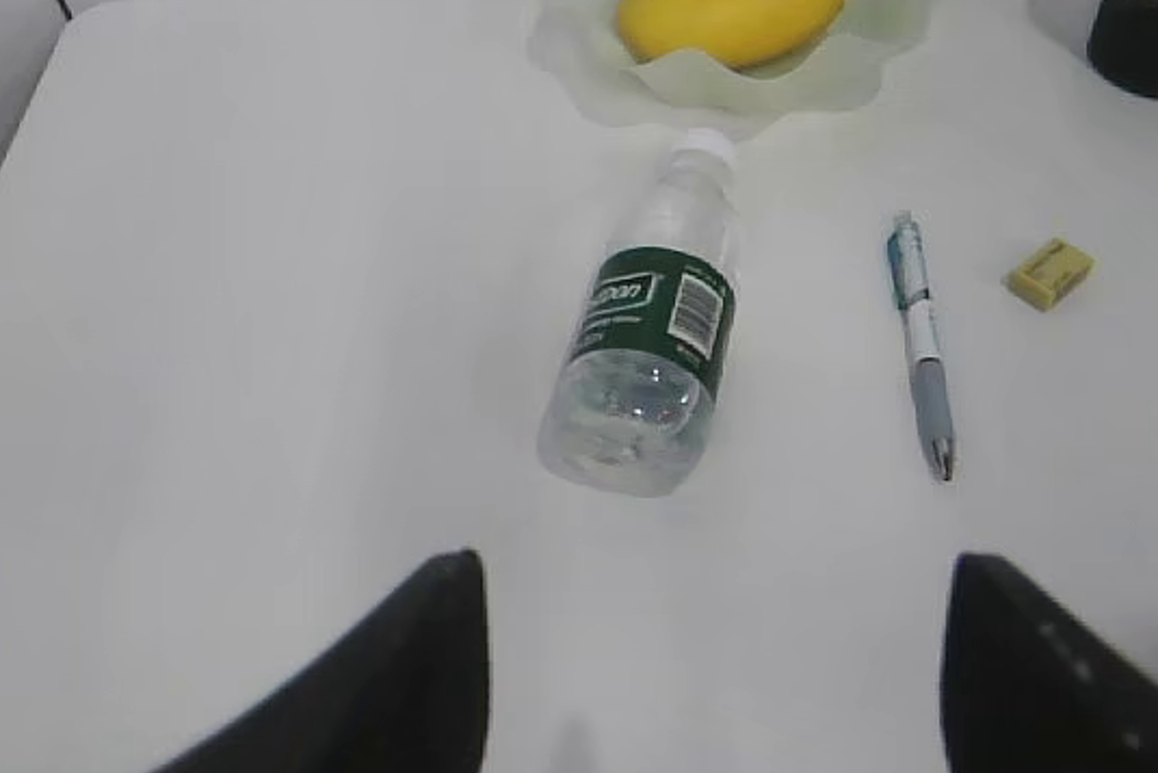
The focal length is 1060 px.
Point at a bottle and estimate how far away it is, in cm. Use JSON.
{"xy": [628, 421], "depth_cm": 38.0}
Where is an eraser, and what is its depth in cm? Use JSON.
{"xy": [1061, 265], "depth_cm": 46.1}
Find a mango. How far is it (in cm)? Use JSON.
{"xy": [747, 3], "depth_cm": 53.7}
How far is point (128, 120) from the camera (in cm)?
55.7
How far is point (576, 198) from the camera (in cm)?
51.1
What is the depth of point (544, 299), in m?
0.468
